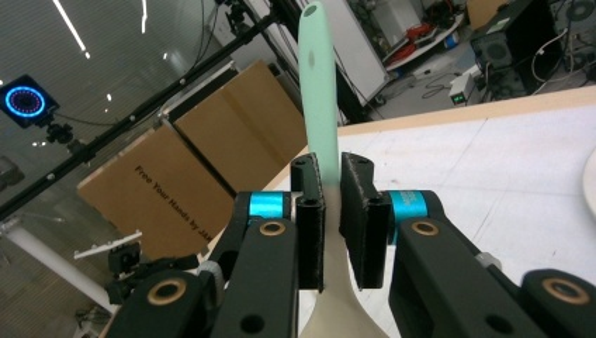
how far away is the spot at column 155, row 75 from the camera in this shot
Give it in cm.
258.2
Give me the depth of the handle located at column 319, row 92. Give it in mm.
119
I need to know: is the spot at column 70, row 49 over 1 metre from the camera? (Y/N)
Y
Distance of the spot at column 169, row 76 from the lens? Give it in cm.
263.5
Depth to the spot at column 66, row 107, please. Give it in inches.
91.5
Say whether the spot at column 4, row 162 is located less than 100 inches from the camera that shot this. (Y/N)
Y
